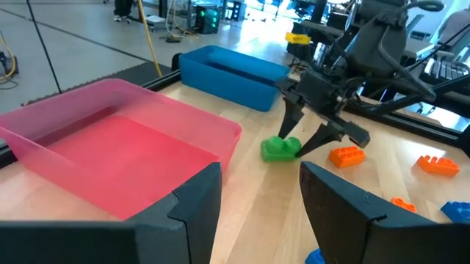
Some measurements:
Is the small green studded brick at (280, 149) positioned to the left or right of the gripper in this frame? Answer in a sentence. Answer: To grasp the small green studded brick at (280, 149), the jaws have to slide right.
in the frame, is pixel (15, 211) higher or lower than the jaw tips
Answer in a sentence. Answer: In the frame, pixel (15, 211) appears lower than the jaw tips.
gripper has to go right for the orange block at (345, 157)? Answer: yes
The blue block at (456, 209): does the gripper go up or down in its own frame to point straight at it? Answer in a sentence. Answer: In the tool frame, the vertical direction toward the blue block at (456, 209) is down.
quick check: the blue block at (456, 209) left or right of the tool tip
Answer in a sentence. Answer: Relative to the end effector, the blue block at (456, 209) falls on the right.
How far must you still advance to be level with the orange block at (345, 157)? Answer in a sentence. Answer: The forward distance from the fingertips along the gripper's pointing direction to the orange block at (345, 157) is 29.1 centimetres.
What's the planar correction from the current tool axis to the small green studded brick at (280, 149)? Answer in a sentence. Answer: To line the gripper up with the small green studded brick at (280, 149) in its own frame, it should move 6.2 centimetres to the right and 10.7 centimetres down.
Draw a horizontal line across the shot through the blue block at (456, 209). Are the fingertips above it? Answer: Yes.
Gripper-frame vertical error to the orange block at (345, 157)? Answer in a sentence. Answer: For the arm to point straight at the orange block at (345, 157), its up/down shift in the tool frame is 12.9 centimetres down.
